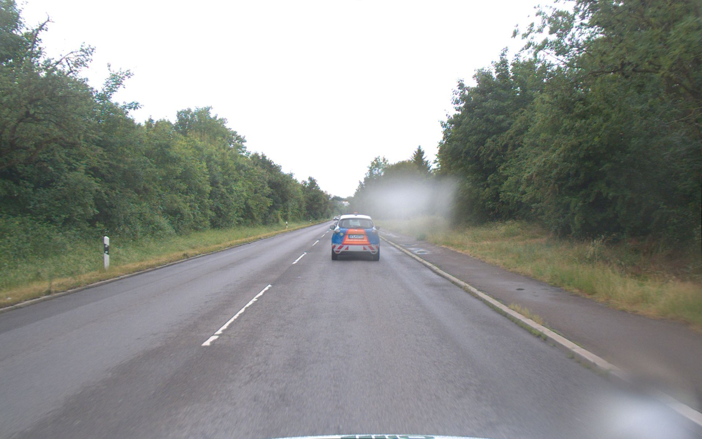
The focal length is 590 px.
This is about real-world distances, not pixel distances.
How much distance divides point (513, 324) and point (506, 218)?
82.7ft

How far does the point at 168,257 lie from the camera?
71.5 ft

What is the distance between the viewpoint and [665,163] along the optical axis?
21.1 meters

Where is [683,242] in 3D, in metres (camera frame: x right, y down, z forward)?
(10.57, 0.81, 19.10)

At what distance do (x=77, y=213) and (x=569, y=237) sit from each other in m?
18.2

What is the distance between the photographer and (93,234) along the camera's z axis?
2552 cm

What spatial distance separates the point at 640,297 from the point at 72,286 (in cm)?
1165

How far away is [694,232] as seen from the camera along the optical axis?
60.5 feet

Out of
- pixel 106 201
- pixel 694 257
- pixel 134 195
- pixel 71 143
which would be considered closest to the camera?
pixel 694 257

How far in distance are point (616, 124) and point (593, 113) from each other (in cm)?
102

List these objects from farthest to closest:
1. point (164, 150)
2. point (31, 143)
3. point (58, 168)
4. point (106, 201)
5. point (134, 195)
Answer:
point (164, 150) > point (134, 195) > point (106, 201) > point (58, 168) > point (31, 143)

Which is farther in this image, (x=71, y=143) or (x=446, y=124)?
(x=446, y=124)

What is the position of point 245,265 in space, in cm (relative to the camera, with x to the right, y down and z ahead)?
(-358, 152, 1906)

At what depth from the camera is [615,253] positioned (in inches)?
739

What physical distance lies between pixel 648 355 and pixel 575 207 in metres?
15.4

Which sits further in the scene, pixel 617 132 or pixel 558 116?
pixel 558 116

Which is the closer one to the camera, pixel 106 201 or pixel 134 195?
pixel 106 201

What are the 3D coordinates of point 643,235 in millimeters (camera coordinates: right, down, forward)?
(9809, 616, 20180)

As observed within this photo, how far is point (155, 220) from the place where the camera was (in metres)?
32.1

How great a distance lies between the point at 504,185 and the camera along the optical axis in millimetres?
30403

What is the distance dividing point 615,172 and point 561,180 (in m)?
2.00

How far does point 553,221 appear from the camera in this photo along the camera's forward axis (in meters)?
22.3

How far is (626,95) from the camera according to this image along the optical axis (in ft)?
64.7
